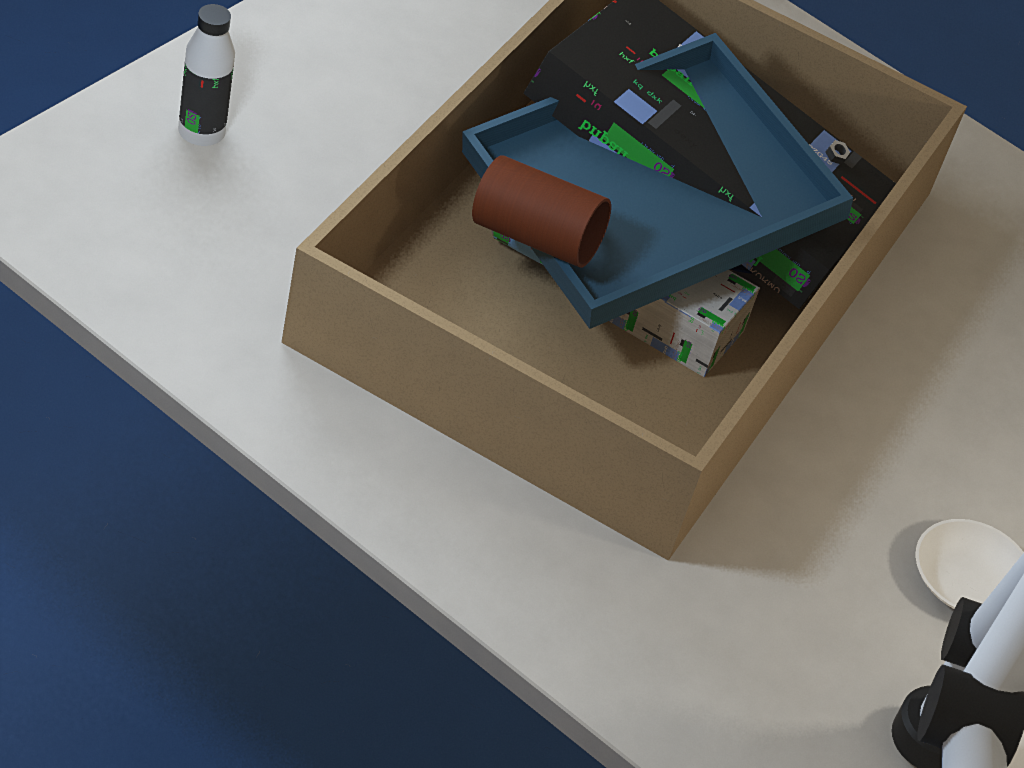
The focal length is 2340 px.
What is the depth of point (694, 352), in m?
2.149
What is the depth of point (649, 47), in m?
2.272
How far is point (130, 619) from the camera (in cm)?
265.6
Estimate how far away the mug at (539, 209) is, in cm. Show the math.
Actual size: about 12.5 cm
Edge pixels: (479, 185), (603, 236)
Apparent size = sqrt((603 - 479)^2 + (236 - 185)^2) = 134 px
Depth = focal length * actual size / apparent size = 2340 * 12.5 / 134 = 218.3 cm
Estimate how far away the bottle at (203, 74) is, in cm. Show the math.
Actual size: about 4.4 cm
Edge pixels: (184, 72), (231, 77)
Apparent size = sqrt((231 - 184)^2 + (77 - 72)^2) = 47 px
Depth = focal length * actual size / apparent size = 2340 * 4.4 / 47 = 219.1 cm
